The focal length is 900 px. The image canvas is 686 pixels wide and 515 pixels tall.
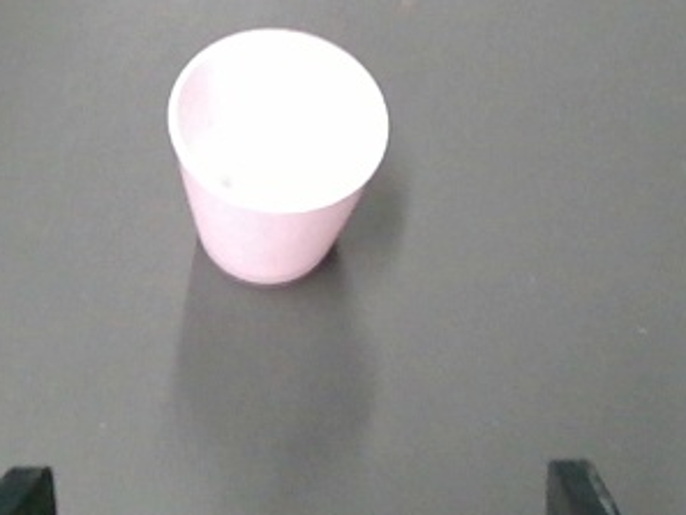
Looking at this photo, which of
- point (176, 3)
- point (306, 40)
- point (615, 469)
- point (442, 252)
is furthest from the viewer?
point (176, 3)

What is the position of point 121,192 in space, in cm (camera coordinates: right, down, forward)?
(-9.4, -2.8, 38.0)

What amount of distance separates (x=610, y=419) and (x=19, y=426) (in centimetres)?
22.9

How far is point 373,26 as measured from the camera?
440mm

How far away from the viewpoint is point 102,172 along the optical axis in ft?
1.26

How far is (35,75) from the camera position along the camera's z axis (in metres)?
0.40

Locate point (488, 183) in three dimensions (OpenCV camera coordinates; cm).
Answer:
(6.7, -3.4, 40.8)

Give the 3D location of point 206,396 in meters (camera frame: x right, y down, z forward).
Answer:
(-0.052, 0.052, 0.348)

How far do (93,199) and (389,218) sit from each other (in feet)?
0.41

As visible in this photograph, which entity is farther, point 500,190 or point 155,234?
point 500,190

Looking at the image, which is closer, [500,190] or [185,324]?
[185,324]

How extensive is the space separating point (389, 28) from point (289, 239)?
16.4 cm

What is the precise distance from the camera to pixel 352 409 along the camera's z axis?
1.160ft

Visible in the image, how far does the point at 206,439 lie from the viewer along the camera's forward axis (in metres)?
0.34

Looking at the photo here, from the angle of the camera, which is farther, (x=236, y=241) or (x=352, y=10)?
(x=352, y=10)

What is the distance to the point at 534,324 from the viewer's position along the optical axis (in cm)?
38.0

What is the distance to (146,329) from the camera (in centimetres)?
35.6

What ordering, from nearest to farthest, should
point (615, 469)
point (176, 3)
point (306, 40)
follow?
point (306, 40), point (615, 469), point (176, 3)

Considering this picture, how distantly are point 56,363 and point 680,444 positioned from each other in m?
0.25

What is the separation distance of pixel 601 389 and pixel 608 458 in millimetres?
28

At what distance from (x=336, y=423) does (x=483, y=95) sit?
178mm

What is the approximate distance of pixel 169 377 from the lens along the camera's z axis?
34.9 centimetres

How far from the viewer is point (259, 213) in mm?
300
